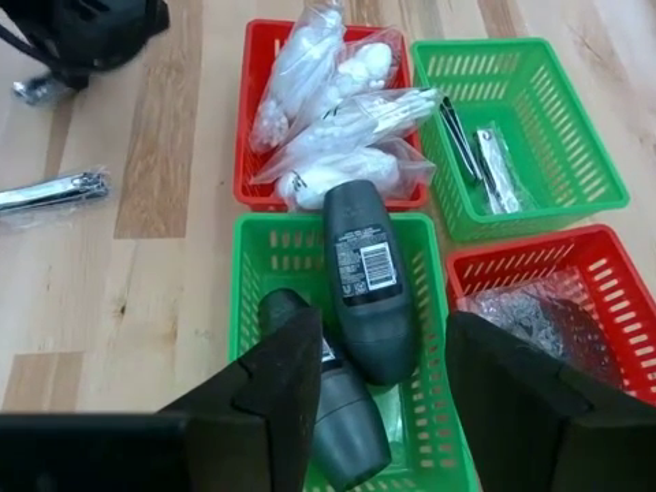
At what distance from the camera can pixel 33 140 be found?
0.33 metres

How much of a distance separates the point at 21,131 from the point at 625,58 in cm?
53.5

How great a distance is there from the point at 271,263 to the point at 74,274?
0.13 m

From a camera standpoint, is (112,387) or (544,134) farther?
(544,134)

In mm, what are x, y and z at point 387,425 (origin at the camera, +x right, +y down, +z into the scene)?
(35, 104, 255)

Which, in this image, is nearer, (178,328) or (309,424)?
(309,424)

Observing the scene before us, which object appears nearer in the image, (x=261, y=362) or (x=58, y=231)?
(x=261, y=362)

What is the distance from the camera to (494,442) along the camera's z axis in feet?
0.26

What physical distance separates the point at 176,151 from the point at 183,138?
0.01 m

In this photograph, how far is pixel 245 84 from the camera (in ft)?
0.96

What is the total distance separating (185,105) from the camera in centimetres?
35.1

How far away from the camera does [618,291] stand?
26.2cm

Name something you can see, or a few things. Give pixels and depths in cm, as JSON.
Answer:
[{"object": "green basket", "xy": [424, 410], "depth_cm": 24.5}]

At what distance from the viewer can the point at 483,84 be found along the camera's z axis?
1.181 ft

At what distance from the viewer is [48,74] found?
0.34 m

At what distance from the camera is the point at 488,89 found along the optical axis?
36.4cm

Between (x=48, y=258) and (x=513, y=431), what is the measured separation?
0.985 feet

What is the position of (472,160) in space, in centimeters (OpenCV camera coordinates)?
(11.1, -6.6, 33.6)
